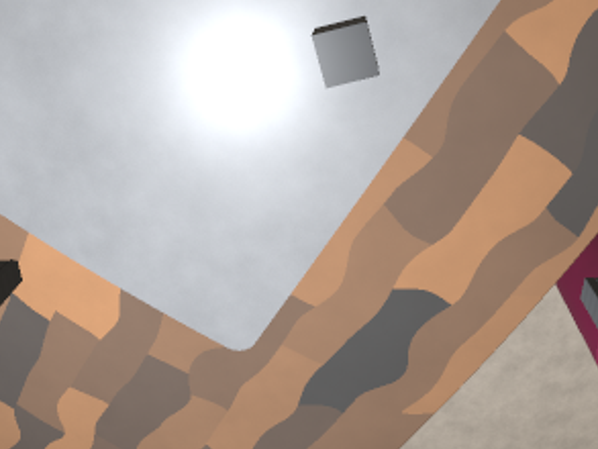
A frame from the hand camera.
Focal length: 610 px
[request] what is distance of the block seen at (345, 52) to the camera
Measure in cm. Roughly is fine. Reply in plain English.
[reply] 34 centimeters.
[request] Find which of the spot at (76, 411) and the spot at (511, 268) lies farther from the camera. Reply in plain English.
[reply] That would be the spot at (76, 411).
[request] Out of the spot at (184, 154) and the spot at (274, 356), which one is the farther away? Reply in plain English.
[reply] the spot at (274, 356)
